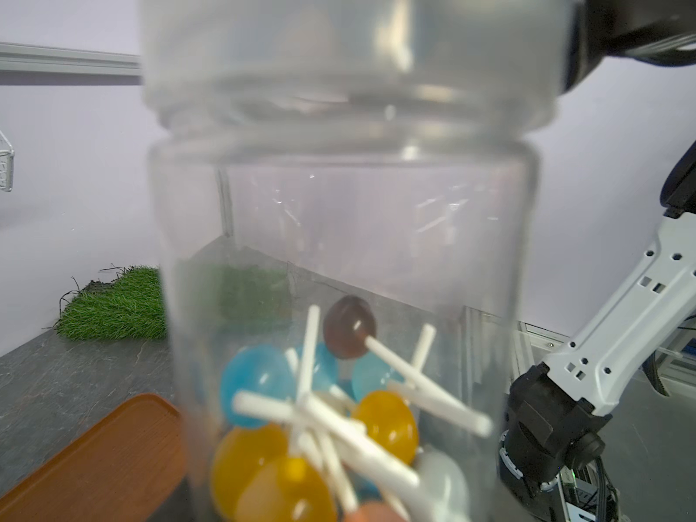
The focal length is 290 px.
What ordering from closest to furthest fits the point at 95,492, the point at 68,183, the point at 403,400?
the point at 403,400 → the point at 95,492 → the point at 68,183

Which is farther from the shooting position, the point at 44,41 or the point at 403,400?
the point at 44,41

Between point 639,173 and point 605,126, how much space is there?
97mm

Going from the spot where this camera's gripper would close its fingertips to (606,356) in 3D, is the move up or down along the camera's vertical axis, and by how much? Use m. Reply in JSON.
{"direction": "down", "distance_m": 0.034}

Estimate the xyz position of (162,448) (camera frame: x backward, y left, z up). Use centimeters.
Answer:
(-35.2, 23.2, -21.8)

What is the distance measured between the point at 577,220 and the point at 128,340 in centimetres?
83.5

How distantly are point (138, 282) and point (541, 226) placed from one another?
2.593 feet

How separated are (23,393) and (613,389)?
71.4 cm

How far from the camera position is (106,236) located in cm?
55.9

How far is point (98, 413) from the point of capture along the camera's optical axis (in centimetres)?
37.8

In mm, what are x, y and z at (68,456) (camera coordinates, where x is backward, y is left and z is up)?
(-330, 333, -217)

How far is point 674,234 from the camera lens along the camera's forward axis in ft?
0.885

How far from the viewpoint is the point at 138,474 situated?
32.6 cm

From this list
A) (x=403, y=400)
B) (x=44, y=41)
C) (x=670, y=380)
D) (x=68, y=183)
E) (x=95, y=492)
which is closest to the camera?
(x=403, y=400)

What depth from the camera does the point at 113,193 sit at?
0.553m

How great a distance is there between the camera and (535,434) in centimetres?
32.4

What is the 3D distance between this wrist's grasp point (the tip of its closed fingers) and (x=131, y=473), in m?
0.381

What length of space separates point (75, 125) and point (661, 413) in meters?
1.077

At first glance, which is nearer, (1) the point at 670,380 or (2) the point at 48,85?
(2) the point at 48,85

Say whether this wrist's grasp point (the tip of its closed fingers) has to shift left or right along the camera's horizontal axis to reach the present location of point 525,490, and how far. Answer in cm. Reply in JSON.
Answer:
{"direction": "right", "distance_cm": 21.4}

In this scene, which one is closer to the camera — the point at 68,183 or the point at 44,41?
the point at 44,41

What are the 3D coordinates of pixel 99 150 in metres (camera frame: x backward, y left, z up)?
(-0.513, 0.461, 0.192)

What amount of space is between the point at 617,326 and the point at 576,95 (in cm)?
39.9

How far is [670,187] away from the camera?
0.278 meters

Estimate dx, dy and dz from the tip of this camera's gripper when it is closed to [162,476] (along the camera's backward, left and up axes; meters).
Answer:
(-0.233, 0.210, -0.183)

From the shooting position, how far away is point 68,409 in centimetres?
37.6

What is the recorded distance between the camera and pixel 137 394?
403 millimetres
